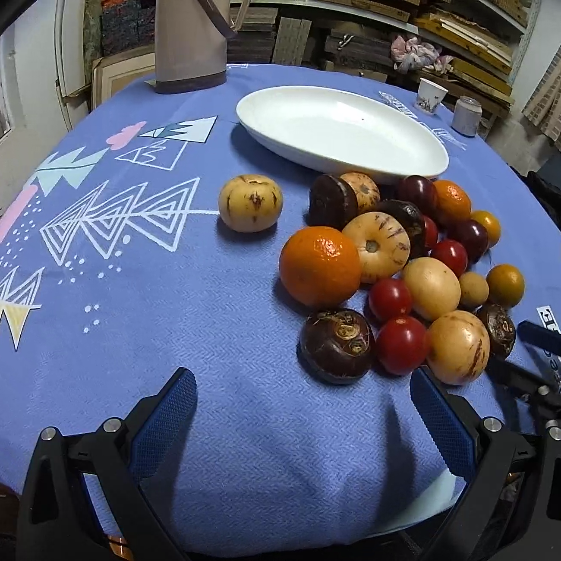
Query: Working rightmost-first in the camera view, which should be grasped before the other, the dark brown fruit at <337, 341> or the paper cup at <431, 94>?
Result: The paper cup.
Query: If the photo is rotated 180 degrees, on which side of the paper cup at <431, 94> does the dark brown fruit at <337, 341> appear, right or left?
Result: Right.
